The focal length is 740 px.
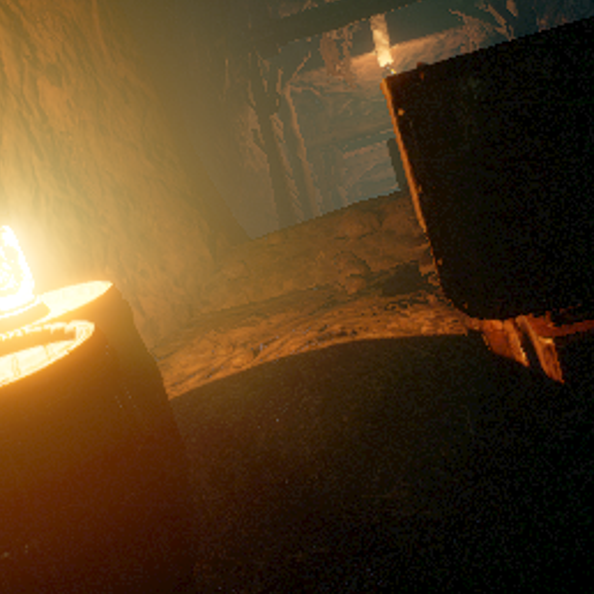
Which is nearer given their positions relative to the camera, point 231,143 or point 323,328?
point 323,328

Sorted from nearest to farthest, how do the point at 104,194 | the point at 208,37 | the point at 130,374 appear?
the point at 130,374 → the point at 104,194 → the point at 208,37

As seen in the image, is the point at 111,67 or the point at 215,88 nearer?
the point at 111,67

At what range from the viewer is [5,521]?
1.70m

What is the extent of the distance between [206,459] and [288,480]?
1.63 ft

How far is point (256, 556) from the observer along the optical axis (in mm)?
2840

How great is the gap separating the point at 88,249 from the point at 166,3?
171 inches

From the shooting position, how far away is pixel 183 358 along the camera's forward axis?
535 cm

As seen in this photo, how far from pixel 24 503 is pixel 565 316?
68.5 inches

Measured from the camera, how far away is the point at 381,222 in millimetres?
6255

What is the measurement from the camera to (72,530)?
69.0 inches

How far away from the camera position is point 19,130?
4.77 m

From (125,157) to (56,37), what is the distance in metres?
1.17

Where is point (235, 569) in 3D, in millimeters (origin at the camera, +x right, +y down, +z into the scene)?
(-223, 961, 2768)

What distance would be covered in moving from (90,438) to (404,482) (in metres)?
1.58

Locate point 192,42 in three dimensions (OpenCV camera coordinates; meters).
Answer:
(-1.45, -3.53, 9.79)

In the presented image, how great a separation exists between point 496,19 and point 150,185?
343 inches

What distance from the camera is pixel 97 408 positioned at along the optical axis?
185 cm

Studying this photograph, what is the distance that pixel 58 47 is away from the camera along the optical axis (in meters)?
5.28

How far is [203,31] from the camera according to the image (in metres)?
10.1

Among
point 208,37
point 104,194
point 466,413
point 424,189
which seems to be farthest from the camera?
point 208,37

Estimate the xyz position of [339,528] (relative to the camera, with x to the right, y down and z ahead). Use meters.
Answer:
(0.15, 0.84, 2.85)

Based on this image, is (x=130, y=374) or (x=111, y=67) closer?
(x=130, y=374)
